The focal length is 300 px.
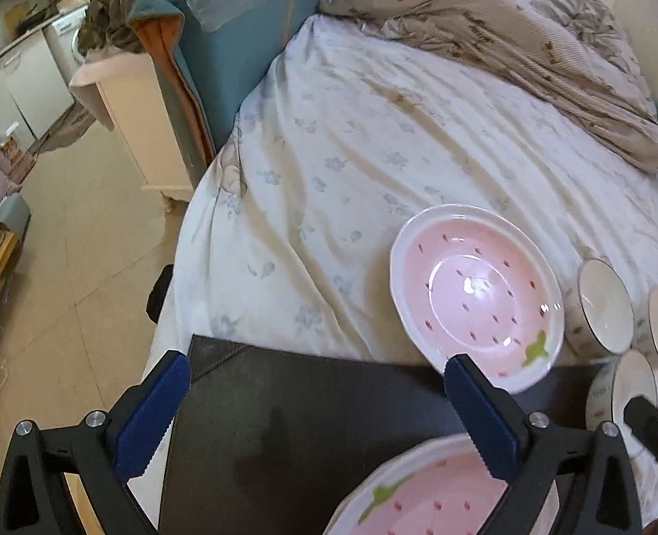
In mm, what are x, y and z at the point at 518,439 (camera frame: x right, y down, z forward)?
(50, 44, 57)

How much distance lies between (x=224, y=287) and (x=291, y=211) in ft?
0.331

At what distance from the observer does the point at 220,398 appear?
0.685 ft

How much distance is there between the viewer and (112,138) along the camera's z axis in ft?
3.839

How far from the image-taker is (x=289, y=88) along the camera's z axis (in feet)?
1.328

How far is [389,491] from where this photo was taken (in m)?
0.154

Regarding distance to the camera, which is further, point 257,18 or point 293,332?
point 257,18

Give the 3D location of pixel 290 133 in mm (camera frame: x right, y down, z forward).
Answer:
(-48, -169, 352)

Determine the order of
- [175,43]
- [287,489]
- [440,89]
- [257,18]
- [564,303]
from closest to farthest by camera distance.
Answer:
[287,489] < [175,43] < [564,303] < [257,18] < [440,89]

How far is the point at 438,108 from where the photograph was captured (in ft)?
1.447

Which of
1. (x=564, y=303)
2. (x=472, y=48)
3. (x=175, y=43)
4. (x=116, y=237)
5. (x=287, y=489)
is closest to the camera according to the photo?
(x=287, y=489)

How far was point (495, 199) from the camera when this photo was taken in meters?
0.336

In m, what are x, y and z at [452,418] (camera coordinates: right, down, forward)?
(0.103, 0.124, 0.211)

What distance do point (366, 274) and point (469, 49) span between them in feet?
2.608

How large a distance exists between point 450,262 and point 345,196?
0.131 meters

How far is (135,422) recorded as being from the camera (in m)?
0.062

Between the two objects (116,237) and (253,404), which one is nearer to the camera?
(253,404)

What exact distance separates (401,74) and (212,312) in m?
0.571

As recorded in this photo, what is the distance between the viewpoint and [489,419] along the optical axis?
7.1 cm

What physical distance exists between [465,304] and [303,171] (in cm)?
22.3

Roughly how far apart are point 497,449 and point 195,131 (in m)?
0.392

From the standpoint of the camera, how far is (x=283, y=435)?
19.8 centimetres

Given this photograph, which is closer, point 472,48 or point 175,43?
point 175,43
